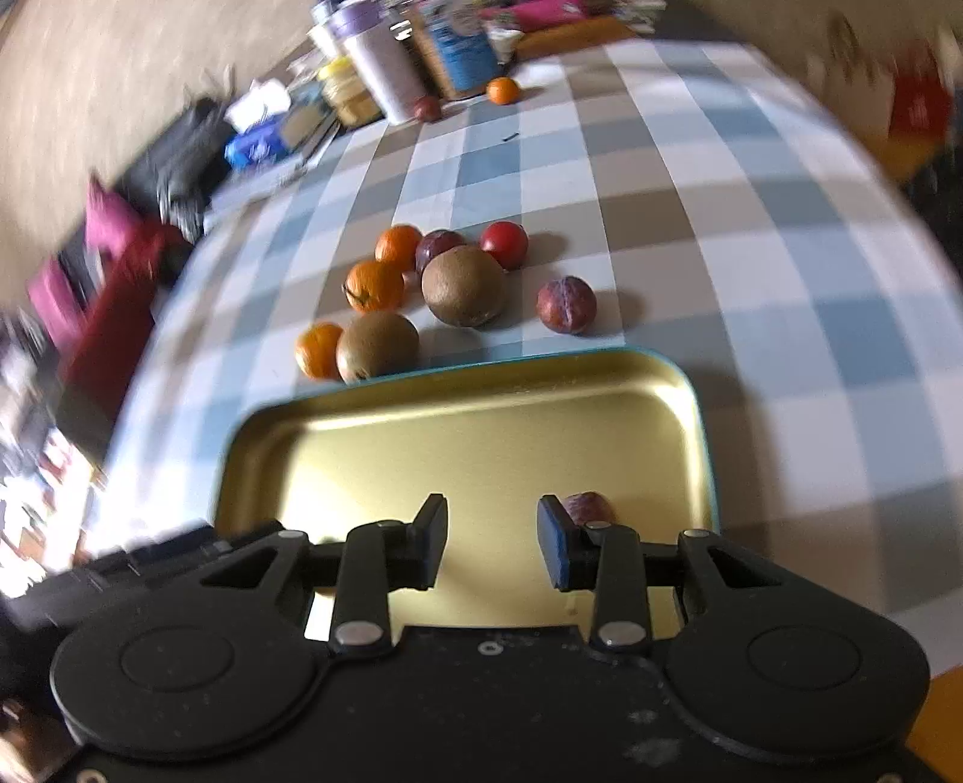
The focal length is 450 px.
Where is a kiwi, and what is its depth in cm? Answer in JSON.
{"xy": [463, 283], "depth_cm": 27.1}
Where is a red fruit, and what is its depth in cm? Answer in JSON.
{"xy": [503, 240], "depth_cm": 29.8}
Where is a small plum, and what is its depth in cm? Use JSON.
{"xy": [422, 251], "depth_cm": 31.9}
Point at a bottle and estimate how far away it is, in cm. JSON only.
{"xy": [379, 58], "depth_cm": 43.3}
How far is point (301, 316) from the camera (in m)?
0.38
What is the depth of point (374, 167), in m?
0.48
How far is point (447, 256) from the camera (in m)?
0.28
